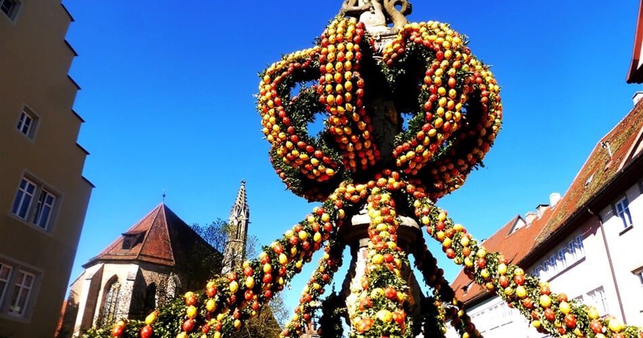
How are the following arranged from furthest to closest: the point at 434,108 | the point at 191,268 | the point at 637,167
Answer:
the point at 191,268 > the point at 637,167 > the point at 434,108

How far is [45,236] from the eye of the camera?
42.1ft

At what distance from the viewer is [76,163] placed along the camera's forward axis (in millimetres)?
14695

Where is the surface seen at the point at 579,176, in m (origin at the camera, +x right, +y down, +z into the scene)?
(11.73, 0.35, 19.55)

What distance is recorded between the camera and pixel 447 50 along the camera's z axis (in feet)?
14.9

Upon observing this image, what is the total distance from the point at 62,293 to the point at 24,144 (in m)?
4.67

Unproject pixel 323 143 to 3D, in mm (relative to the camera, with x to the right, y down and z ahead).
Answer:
(29, -308, 5207)

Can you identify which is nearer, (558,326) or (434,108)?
(558,326)

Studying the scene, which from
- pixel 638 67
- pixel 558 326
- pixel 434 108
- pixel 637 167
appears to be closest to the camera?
pixel 558 326

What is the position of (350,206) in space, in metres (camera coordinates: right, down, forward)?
(0.33, 0.42, 4.75)

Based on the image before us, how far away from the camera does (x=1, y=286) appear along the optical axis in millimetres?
10969

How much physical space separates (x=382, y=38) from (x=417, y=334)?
3.53 meters

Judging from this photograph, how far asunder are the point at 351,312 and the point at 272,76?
2.78 meters

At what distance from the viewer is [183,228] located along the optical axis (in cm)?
3797

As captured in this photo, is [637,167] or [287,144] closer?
[287,144]

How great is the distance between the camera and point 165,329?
334 cm

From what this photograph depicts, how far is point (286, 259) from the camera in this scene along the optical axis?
157 inches

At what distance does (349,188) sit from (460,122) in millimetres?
1517

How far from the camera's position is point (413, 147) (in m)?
4.72

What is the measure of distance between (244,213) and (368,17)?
36076 millimetres

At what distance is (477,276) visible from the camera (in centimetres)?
405

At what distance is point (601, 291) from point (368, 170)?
12.9 meters

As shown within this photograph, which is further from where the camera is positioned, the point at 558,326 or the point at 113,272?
the point at 113,272
